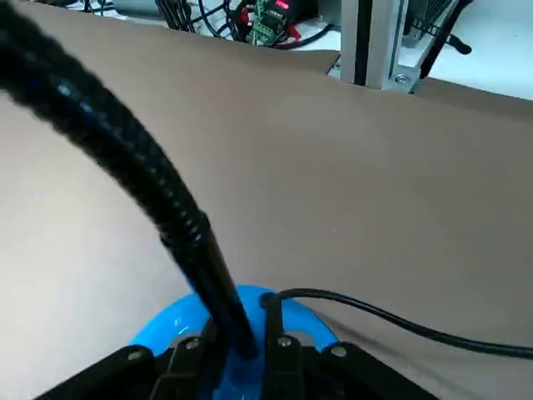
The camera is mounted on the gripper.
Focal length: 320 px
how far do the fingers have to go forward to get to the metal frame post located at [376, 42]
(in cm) 11.2 cm
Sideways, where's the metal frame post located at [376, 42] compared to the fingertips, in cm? Right 9.2 cm
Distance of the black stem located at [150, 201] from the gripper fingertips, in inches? 4.3 in
